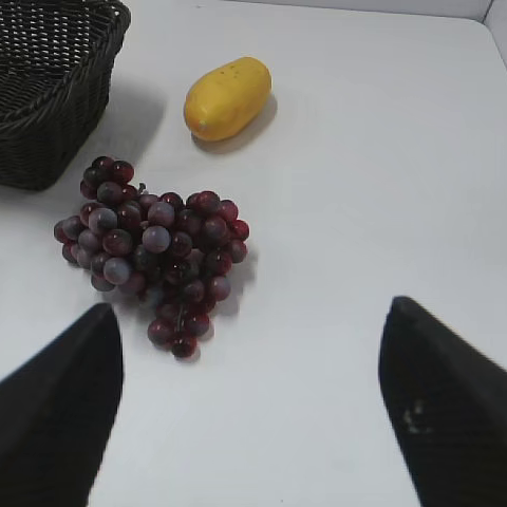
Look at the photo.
From the viewpoint of this photo, the orange-yellow fruit @ (226, 98) is 19 in away.
With the gripper as reference, the orange-yellow fruit @ (226, 98) sits to the left.
